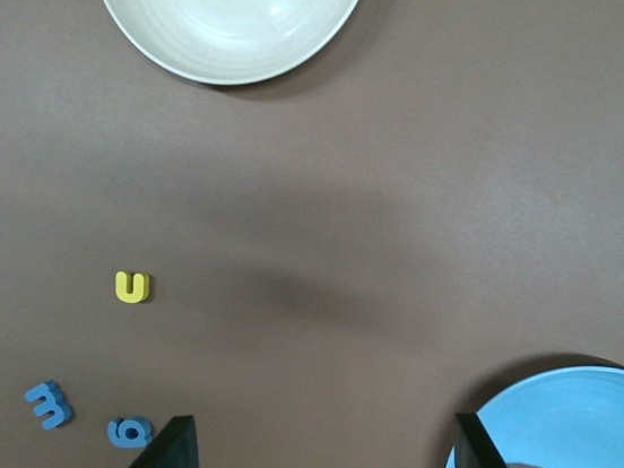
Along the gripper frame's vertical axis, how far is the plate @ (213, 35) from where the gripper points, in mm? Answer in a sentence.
The gripper's vertical error to the plate @ (213, 35), expressed in its own frame, is 203 millimeters up.

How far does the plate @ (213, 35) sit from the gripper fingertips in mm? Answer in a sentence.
The gap between the jaw tips and the plate @ (213, 35) is about 282 millimeters.

